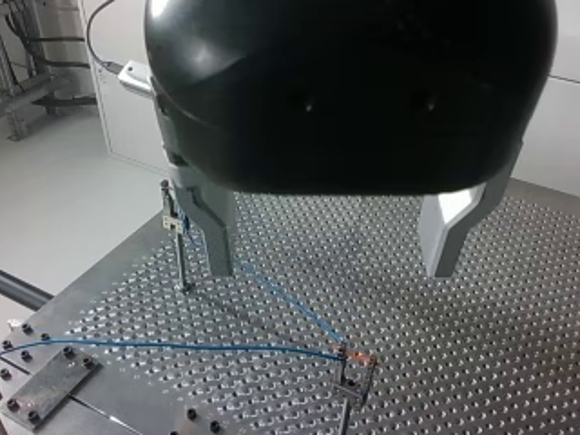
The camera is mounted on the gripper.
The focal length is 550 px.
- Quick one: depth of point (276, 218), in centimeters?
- 86.9 cm
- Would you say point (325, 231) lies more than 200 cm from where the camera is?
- no
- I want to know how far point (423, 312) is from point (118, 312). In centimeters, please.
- 39.5 cm
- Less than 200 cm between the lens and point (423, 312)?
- yes
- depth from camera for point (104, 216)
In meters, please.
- 1.929 m
